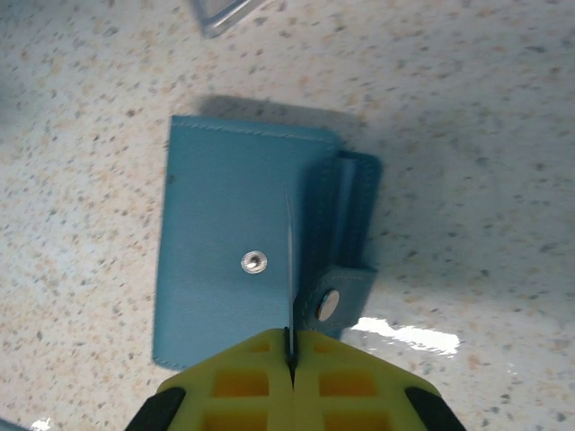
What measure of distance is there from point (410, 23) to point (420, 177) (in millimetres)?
54

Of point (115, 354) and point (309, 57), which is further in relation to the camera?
point (115, 354)

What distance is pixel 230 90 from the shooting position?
0.144 meters

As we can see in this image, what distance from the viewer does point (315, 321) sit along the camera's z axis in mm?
123

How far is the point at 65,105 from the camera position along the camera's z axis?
16.9 centimetres

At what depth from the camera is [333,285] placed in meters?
0.123

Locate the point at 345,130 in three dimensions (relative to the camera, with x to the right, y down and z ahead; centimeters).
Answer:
(2.1, -3.4, 13.3)

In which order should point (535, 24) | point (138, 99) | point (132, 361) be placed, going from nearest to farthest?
point (535, 24) < point (138, 99) < point (132, 361)

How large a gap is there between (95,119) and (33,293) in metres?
0.105

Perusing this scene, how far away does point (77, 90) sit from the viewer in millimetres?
166

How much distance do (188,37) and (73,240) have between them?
0.381ft

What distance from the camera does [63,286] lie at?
18.6 centimetres

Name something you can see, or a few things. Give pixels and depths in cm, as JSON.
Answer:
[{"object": "small flat blue folding wallet", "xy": [229, 242], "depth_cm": 13.5}]

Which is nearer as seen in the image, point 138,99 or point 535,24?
point 535,24

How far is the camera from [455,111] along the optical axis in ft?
0.400

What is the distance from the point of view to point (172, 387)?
64 mm

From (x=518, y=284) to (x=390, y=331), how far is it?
49 millimetres

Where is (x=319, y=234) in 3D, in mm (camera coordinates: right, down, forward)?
(11, 6, 129)
